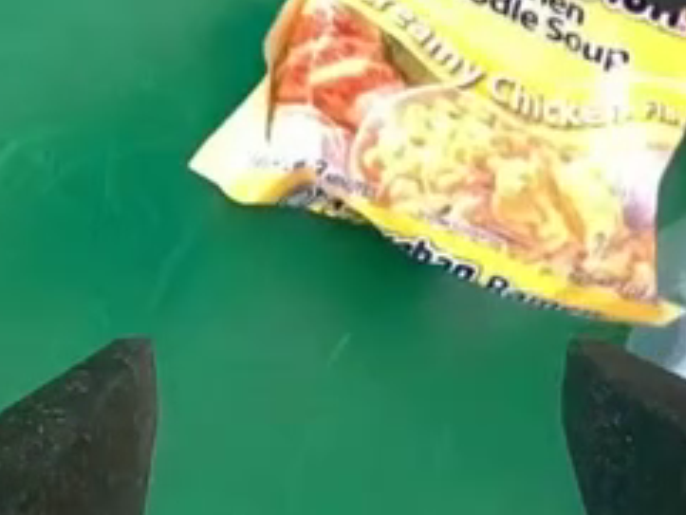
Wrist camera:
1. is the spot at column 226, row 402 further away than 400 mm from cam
No
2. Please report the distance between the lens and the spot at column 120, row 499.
Roughly 90 mm
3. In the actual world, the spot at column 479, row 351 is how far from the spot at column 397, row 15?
Roughly 113 mm
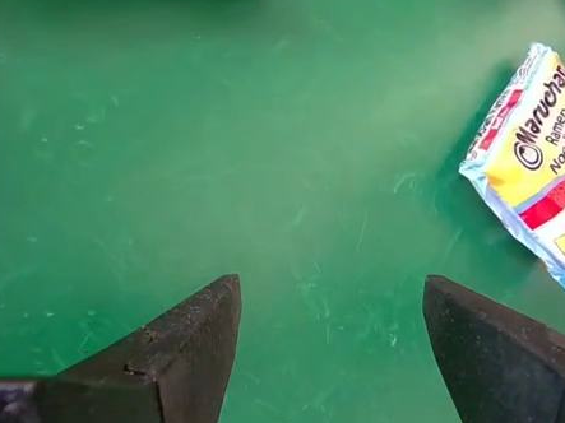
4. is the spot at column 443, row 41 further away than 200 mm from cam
Yes
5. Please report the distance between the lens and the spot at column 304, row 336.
Roughly 180 mm
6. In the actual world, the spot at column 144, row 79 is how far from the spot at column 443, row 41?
Roughly 189 mm
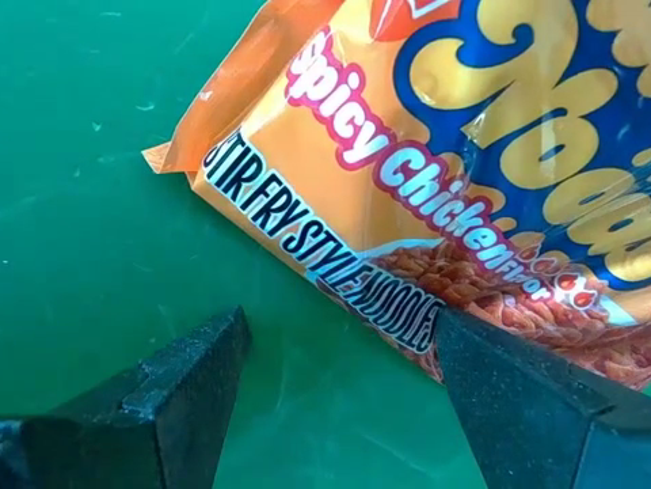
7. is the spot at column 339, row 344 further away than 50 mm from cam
Yes
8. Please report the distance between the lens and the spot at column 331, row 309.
Roughly 101 mm
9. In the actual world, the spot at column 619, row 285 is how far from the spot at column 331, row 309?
Roughly 59 mm
